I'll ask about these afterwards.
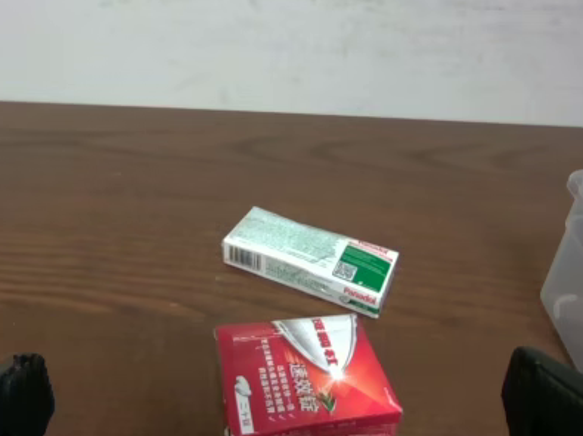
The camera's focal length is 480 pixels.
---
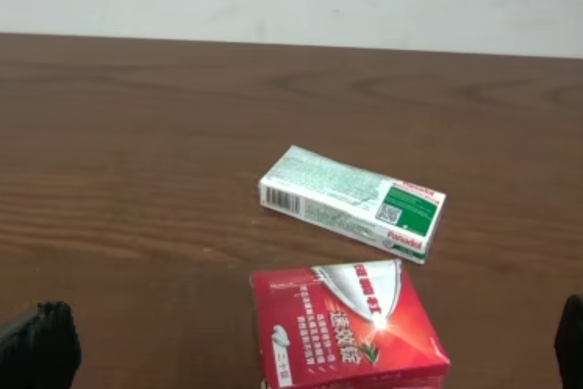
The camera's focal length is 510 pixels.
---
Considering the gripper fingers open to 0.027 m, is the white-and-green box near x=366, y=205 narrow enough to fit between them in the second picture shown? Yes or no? No
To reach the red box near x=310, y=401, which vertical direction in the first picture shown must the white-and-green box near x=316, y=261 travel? down
